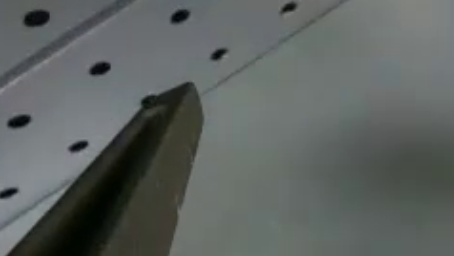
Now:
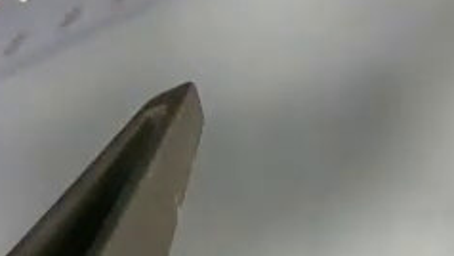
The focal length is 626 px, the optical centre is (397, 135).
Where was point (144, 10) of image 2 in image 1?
hidden
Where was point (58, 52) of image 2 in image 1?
[13, 219]
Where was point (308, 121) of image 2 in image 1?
out of view
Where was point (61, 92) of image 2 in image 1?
out of view
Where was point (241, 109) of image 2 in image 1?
out of view
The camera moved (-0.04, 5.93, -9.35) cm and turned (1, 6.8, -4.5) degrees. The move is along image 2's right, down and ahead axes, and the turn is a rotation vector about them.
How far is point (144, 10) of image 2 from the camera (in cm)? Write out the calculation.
In image 1: hidden, so can't triangulate
Estimated depth ~ 29.4 cm
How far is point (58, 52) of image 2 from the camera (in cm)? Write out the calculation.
In image 1: (13, 219)
Lens distortion: small
With the camera's turn undone = (13, 219) rotated by (-1, -6.8, 4.5) degrees = (-105, 202)
Shift in x = -105 - 58 = -163 px
Pixels from centre = -105 - 397 = -502 px
Depth = (focal length * move right - pixels from centre * move ahead) / shift = (626 * (-0.04) - (-502) * (-9.35)) / (-163) = (-25.04 - 4693.7) / (-163) = -4718.74 / (-163) = 28.9 cm
